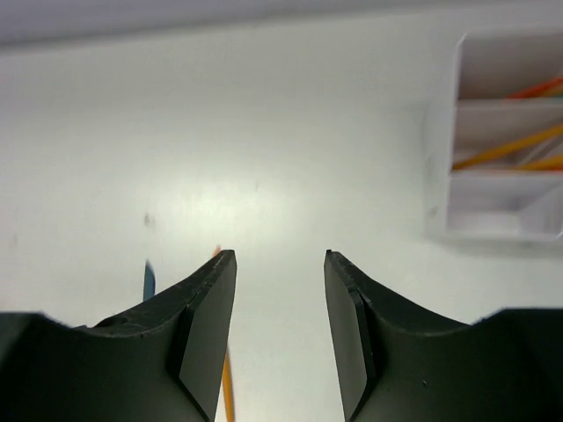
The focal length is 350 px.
* **the spot at pixel <189, 55> z distance from camera:** 0.470 m
* **farther target (the spot at pixel <130, 19>, the spot at pixel <487, 272>):** the spot at pixel <130, 19>
* **lens-to-spot at pixel <26, 208> distance:** 0.462 m
* **sensor-to-spot at pixel <206, 350> distance:** 0.097 m
